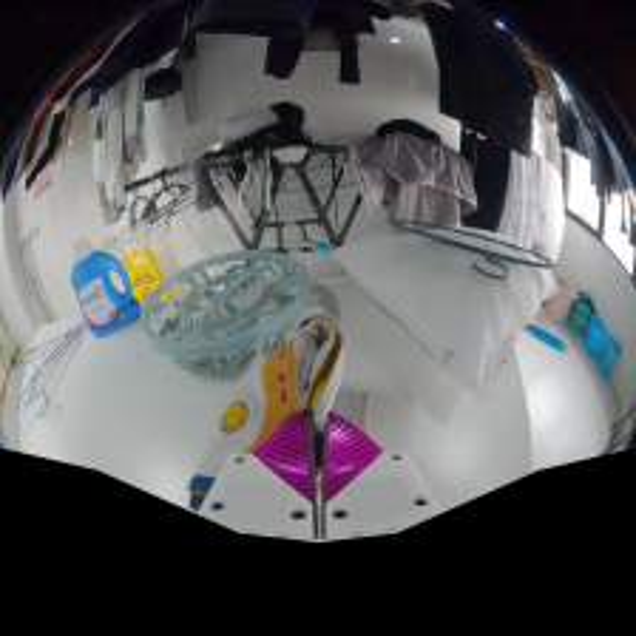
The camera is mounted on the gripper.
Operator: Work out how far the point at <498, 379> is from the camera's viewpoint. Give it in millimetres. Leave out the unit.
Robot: 308
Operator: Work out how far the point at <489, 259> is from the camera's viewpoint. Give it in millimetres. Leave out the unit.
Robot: 323
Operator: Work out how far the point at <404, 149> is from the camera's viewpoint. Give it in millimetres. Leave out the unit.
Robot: 761
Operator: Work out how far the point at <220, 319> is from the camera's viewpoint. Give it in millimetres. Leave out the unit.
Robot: 378
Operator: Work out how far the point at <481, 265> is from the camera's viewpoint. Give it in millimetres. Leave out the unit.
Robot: 310
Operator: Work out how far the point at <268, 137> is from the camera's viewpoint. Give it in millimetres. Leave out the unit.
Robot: 798
